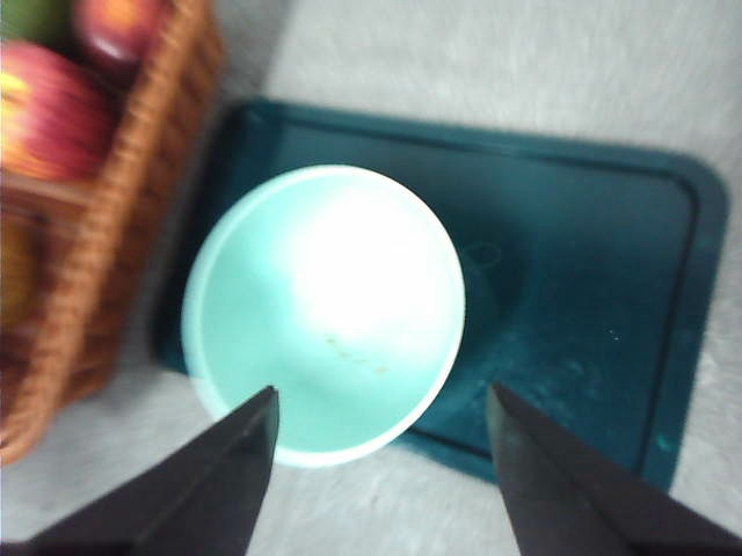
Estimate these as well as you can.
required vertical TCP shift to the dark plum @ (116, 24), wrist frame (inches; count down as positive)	-3.7
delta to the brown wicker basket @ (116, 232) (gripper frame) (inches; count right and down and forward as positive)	-5.0, +0.0, +5.5
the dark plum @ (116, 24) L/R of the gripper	left
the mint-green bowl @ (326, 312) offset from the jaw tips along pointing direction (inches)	5.4
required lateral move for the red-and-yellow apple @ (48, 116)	left
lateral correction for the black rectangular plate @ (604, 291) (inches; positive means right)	+3.9
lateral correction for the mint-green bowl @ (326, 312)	left
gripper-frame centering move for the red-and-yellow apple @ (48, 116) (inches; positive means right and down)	-6.7, -2.0
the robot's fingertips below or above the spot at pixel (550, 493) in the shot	above
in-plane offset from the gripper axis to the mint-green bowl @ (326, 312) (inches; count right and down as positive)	-1.1, +1.6
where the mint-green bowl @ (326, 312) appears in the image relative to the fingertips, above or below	above
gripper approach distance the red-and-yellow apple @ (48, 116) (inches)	6.9
